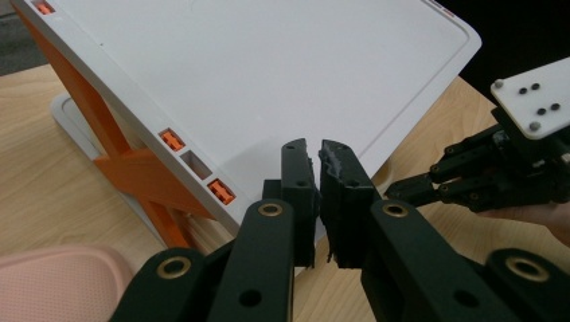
[request] What's the range from the camera to the point at (100,78)?
1: 24 cm 2: 11 cm
[reply] 2
[request] Identify whichever of the point at (377,16) and the point at (369,200) lies farther from the camera.
1: the point at (377,16) 2: the point at (369,200)
[reply] 1
[request] Which is closer to where the photo was taken from, the point at (421,184) or the point at (272,227)?
1: the point at (272,227) 2: the point at (421,184)
[reply] 1
